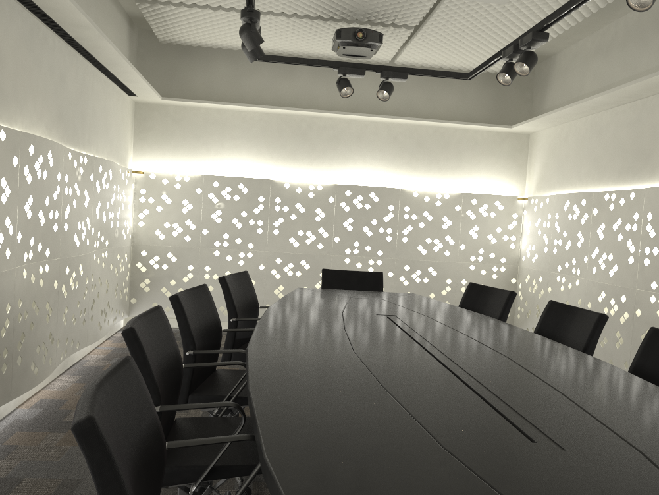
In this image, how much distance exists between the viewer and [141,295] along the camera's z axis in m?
5.20

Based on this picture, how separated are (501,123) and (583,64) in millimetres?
1011

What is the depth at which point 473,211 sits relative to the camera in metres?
5.46

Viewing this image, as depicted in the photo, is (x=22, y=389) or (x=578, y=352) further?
(x=22, y=389)

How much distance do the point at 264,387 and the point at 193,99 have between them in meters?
4.09

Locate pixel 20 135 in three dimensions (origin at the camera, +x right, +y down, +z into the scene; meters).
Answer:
(-1.47, -0.53, 2.77)

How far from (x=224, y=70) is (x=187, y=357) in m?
3.69

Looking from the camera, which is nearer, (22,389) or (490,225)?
(22,389)

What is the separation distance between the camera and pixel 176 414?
3089 mm

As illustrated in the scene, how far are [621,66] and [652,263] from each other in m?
1.50

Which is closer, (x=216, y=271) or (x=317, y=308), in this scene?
(x=317, y=308)

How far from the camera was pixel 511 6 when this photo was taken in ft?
12.1

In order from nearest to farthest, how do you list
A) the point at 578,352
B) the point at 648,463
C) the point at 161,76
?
the point at 648,463, the point at 578,352, the point at 161,76

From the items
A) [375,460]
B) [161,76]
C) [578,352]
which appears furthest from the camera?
[161,76]

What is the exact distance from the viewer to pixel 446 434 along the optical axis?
1198 millimetres

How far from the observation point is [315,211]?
5461mm

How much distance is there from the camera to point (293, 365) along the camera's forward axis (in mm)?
1681

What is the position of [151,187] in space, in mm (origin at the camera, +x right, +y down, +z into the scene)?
(-1574, -531, 5170)

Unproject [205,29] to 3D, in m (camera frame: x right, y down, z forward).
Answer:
(-0.96, -1.69, 4.54)

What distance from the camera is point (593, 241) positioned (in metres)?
4.29

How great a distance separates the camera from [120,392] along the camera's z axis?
1.15 m

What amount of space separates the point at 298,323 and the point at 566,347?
3.39 feet

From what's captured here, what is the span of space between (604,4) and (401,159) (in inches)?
89.7
